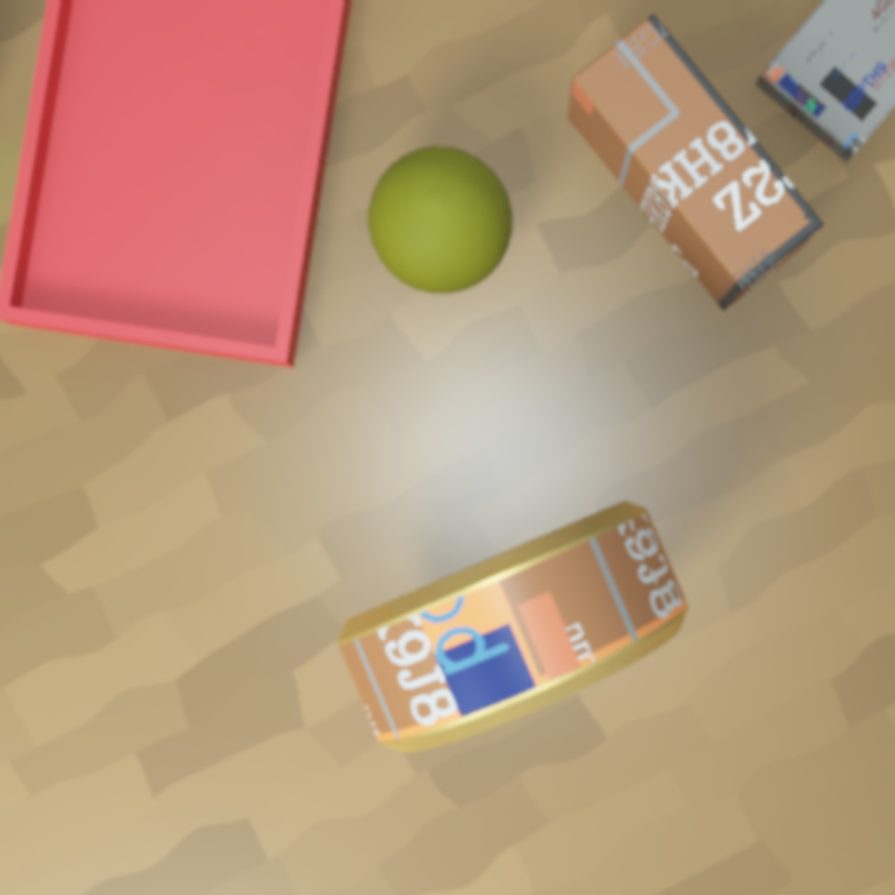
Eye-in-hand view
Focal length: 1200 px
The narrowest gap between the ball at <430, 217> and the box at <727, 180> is 1.2 inches.
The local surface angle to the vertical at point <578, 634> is 71 degrees.
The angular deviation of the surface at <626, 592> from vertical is 50 degrees.
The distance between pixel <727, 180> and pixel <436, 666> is 6.0 inches.
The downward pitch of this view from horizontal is 84 degrees.
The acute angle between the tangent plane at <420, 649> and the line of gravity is 61 degrees.
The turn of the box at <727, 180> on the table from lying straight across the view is 51 degrees.
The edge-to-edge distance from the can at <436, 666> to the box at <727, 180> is 2.6 inches.
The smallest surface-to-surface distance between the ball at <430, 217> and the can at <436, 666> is 2.8 inches.
